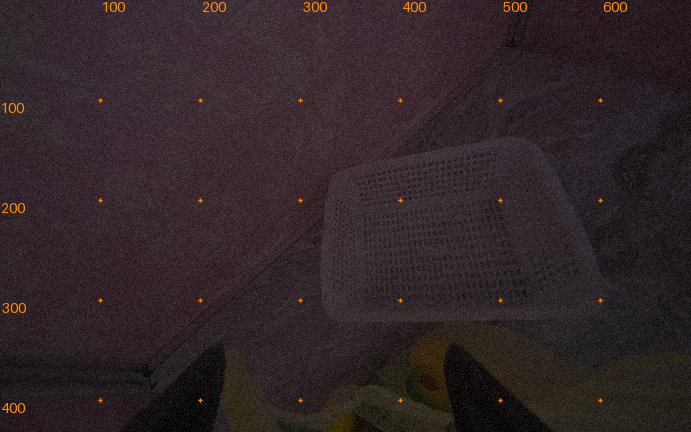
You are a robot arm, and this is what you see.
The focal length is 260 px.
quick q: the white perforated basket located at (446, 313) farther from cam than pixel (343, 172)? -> no
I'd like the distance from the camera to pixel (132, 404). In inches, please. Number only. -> 21
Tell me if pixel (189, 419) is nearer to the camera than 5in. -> yes
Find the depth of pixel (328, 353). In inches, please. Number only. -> 18
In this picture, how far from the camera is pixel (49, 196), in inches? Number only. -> 12
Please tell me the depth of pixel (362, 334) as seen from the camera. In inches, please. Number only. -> 18
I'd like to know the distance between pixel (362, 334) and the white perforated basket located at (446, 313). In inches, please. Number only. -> 7
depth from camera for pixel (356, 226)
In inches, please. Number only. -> 21
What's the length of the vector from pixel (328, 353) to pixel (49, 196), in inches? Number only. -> 18
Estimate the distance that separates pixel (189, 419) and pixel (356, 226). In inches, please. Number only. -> 19
